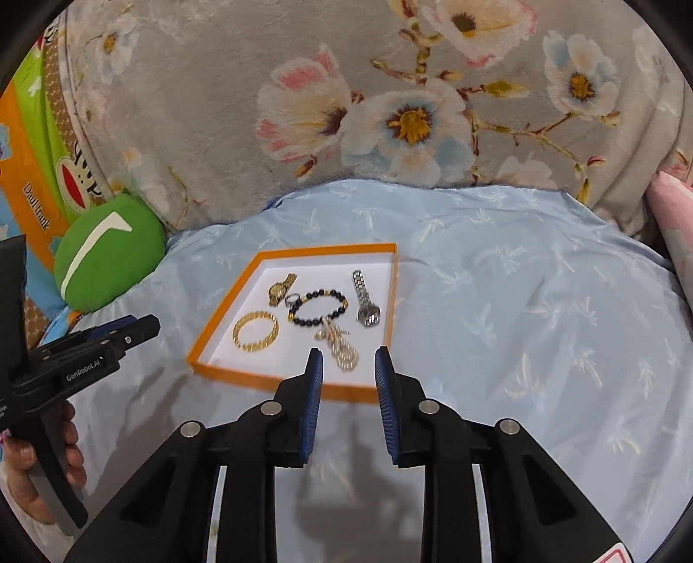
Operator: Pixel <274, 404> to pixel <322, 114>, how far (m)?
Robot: 0.415 m
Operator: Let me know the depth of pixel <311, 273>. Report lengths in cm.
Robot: 37.0 cm
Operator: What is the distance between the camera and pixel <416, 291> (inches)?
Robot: 12.0 in
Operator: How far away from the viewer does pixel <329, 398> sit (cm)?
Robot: 21.8 cm
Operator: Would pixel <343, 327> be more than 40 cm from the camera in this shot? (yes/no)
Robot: No
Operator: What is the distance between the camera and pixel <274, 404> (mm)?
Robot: 78 mm
